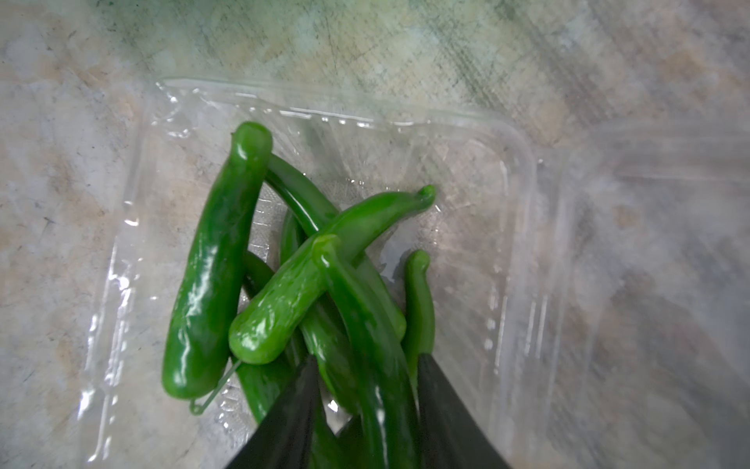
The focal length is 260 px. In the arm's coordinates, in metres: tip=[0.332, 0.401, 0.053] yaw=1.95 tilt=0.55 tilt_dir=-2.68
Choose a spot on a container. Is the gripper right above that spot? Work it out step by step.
Container: pixel (587, 246)
Spot straight below the gripper: (367, 374)
Offset right in the image ≈ 0.108 m
Offset up in the image ≈ 0.044 m
Image right, in the arm's axes = (cos(yaw), sin(yaw)) = (cos(1.95), sin(1.95)) = (-0.370, 0.929)
Image up, in the arm's axes = (-sin(yaw), cos(yaw)) = (-0.929, -0.370)
Move = offset right × image right + offset up × image up = 0.108 × (-0.370, 0.929) + 0.044 × (-0.929, -0.370) = (-0.081, 0.084) m
Target = tip + move = (0.332, 0.401) + (-0.081, 0.084) = (0.251, 0.485) m
Length of the move = √((-0.081)² + 0.084²) = 0.117 m
Lined up (within 0.02 m)? 0.117 ≥ 0.02, so no
